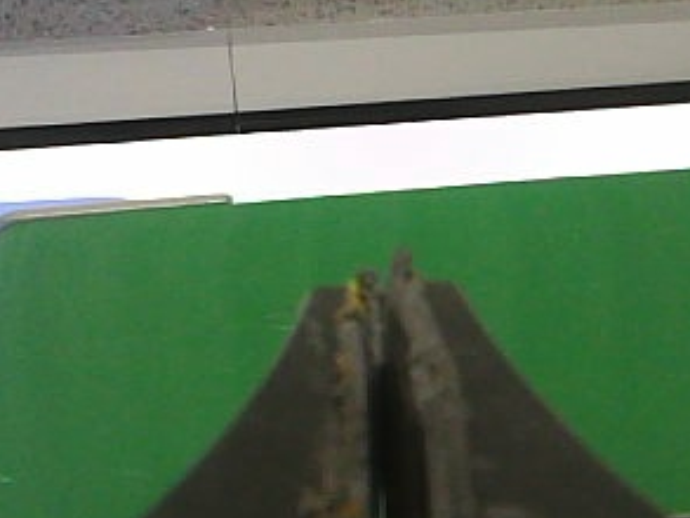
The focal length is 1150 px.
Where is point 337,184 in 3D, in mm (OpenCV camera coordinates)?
(-3, -34, 530)

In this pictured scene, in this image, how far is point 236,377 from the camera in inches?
12.42

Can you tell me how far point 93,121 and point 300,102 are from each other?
10.5 cm

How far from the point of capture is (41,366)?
12.78 inches

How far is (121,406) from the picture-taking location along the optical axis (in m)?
0.310

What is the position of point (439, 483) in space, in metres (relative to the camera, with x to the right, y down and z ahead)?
(0.007, 0.016, 0.085)

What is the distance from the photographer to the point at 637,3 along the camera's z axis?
0.554 meters

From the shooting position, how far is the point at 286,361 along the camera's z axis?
4.11 inches

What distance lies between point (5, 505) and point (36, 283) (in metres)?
0.088

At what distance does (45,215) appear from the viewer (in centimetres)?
38.3

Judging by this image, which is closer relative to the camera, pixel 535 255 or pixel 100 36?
pixel 535 255

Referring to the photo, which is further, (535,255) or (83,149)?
(83,149)

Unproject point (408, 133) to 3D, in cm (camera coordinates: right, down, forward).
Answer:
(3.2, -6.2, 57.0)

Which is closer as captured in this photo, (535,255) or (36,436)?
(36,436)

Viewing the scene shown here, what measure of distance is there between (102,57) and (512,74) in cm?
20.7

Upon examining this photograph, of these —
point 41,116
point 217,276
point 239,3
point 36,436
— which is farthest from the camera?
point 41,116

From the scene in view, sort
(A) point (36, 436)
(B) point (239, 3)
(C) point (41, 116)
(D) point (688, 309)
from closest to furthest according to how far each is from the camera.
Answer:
(A) point (36, 436) < (D) point (688, 309) < (B) point (239, 3) < (C) point (41, 116)

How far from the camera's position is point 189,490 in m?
0.082

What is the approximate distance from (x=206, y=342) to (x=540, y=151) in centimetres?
26.4

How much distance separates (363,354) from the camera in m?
0.107

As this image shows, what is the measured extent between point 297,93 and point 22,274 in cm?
25.3

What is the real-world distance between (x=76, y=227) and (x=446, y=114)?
267mm

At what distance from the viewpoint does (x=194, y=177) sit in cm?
54.5
